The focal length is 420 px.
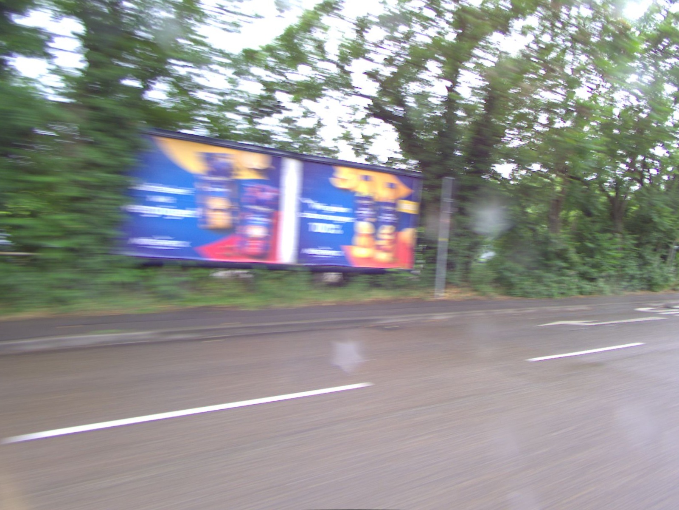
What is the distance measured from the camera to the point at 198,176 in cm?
959

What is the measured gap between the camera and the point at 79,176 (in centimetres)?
792

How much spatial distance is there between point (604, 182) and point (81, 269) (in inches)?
689

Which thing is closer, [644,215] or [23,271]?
[23,271]

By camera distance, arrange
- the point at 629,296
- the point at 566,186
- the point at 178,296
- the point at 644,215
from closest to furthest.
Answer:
the point at 178,296 < the point at 629,296 < the point at 566,186 < the point at 644,215

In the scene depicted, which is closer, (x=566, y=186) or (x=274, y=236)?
(x=274, y=236)

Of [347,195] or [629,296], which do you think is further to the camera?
[629,296]

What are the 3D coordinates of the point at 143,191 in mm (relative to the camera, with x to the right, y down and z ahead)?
(-4180, -1296, 9137)

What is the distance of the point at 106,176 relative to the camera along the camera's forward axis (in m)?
8.13

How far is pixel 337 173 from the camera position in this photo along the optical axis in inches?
434

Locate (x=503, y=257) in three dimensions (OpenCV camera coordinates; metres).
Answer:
(5.73, 0.09, 14.31)

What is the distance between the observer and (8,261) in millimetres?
7747

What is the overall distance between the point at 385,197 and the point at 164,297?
242 inches

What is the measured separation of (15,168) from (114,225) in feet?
6.15

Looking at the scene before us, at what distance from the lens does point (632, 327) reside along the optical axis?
9.09 metres

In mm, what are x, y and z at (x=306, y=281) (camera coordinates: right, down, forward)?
(-849, 677, 10938)

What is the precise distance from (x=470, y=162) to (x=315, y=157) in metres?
4.79

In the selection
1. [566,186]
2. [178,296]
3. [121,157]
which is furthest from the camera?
[566,186]

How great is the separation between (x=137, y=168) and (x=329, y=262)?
4864 mm

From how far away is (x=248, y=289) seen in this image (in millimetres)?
10027

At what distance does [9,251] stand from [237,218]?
427 centimetres

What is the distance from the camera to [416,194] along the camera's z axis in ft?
37.9

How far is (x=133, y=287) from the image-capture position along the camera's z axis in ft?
30.0
